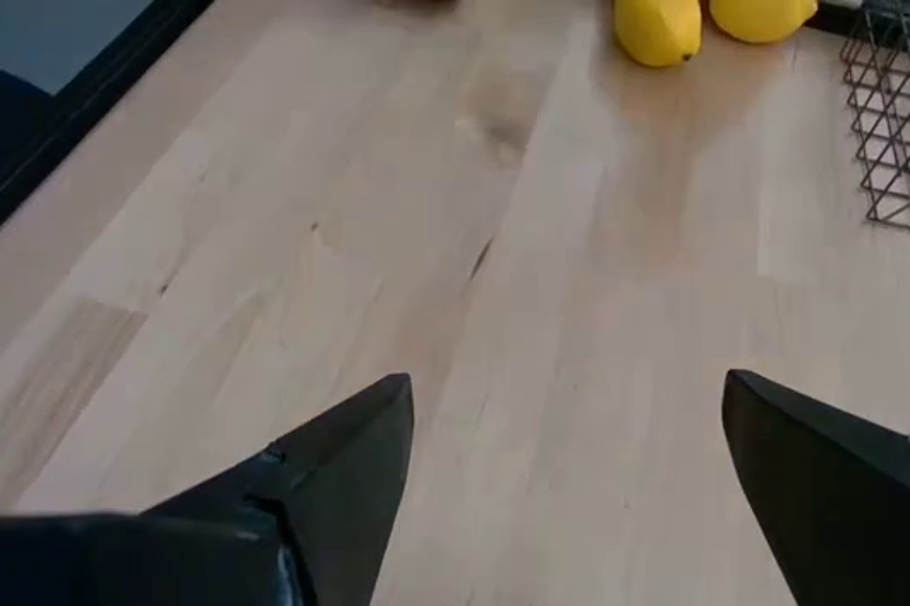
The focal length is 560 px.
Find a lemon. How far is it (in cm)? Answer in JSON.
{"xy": [656, 24], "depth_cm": 35.3}
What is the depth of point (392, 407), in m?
0.094
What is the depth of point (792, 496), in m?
0.083
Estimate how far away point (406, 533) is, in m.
0.219
